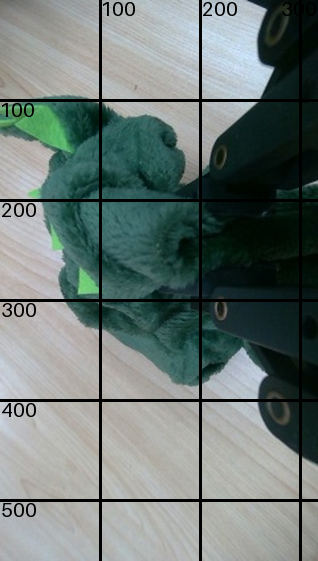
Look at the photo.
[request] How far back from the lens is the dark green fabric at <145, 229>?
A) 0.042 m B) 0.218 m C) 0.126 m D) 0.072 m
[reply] D)
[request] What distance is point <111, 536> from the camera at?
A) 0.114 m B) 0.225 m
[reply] B)
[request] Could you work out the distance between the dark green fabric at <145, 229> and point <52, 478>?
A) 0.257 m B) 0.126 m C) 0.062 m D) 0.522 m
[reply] A)
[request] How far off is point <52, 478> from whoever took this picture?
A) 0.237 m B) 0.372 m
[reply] A)
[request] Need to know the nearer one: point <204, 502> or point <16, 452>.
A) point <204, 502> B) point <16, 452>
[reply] A)
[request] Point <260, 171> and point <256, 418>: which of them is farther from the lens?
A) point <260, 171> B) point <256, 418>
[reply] B)
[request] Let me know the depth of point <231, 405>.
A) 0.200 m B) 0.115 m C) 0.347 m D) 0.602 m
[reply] A)
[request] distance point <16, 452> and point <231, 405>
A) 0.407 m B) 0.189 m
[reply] B)
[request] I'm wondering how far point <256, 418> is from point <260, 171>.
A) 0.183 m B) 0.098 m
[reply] A)
